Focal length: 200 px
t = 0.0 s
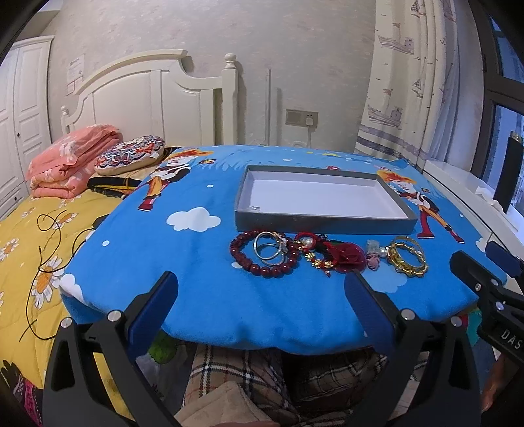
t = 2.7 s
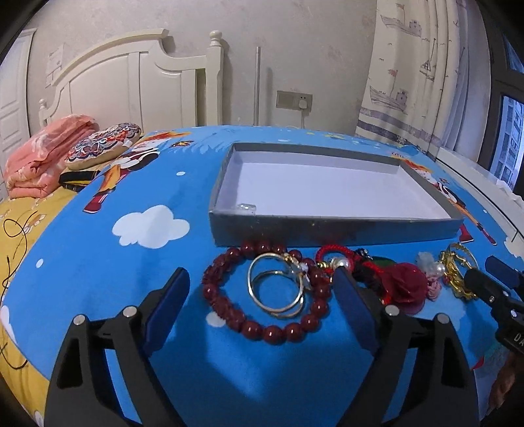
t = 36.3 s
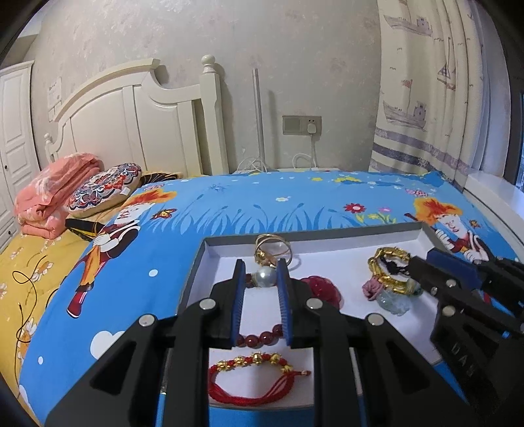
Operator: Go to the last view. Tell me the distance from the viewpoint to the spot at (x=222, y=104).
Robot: The camera is 790mm from the spot at (x=222, y=104).
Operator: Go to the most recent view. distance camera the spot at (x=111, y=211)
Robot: It's roughly 565mm from the lens.
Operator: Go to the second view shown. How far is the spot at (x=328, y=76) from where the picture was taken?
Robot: Roughly 777mm.
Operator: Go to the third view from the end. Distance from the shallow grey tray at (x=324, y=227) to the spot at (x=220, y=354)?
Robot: Straight line: 252mm.
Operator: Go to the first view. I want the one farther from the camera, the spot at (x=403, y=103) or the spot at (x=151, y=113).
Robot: That's the spot at (x=151, y=113).
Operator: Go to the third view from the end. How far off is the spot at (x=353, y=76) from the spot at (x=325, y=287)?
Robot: The distance is about 1125mm.
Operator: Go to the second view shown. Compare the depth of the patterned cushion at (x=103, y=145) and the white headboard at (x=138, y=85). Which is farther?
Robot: The white headboard, I'd say.
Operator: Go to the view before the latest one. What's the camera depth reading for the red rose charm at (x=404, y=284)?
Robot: Depth: 104mm.
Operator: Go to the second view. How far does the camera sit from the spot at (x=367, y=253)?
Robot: Looks like 144mm.
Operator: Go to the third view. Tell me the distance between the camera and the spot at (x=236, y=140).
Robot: 876mm.
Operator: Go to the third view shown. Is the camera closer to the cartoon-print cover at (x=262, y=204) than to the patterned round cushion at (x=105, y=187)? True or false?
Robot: True.
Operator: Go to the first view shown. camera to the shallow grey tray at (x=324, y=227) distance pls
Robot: Approximately 267mm.
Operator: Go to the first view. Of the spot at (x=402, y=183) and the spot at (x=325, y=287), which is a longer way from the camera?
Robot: I think the spot at (x=402, y=183).
